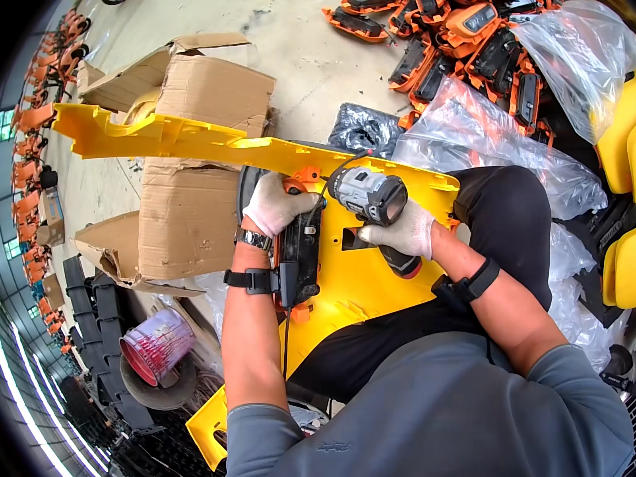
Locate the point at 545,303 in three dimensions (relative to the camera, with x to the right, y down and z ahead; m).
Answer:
(0.365, 0.105, 0.255)

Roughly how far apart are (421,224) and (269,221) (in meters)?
0.21

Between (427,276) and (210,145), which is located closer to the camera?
(210,145)

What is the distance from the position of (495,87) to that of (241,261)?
81.5 cm

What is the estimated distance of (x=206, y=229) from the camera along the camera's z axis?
0.53m

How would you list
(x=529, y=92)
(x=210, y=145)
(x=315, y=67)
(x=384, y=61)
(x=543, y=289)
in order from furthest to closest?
(x=315, y=67) → (x=384, y=61) → (x=529, y=92) → (x=543, y=289) → (x=210, y=145)

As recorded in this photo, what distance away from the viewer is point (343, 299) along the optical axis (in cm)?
52.2

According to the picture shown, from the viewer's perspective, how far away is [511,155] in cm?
51.2

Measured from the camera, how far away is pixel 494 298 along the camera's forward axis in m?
0.26

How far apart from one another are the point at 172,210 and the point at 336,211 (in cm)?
34.1

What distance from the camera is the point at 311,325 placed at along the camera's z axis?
18.12 inches

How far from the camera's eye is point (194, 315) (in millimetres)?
1175

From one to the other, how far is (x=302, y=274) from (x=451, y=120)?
575mm

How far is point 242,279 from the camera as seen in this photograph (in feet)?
1.08

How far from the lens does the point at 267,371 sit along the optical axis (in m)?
0.29

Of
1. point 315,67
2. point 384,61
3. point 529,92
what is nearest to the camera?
point 529,92

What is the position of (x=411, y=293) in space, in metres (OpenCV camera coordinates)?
(0.214, 0.126, 0.522)

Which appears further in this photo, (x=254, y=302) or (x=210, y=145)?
(x=254, y=302)

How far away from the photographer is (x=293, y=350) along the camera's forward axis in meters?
0.41

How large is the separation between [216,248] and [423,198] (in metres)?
0.49

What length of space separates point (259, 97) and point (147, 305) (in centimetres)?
173.3

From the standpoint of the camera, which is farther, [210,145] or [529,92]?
[529,92]

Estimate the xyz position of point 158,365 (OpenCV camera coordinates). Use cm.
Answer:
(-75.4, 57.3, 84.0)
